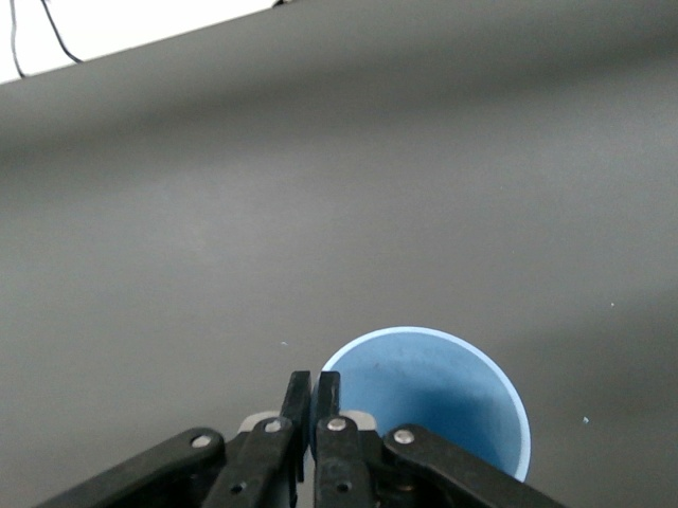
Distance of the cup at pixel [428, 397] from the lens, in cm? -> approximately 20.4 cm
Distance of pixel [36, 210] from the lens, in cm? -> approximately 62.1 cm
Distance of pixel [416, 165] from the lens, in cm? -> approximately 56.0 cm
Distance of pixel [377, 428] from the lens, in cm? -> approximately 21.6 cm
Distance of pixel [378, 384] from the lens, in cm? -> approximately 20.1 cm
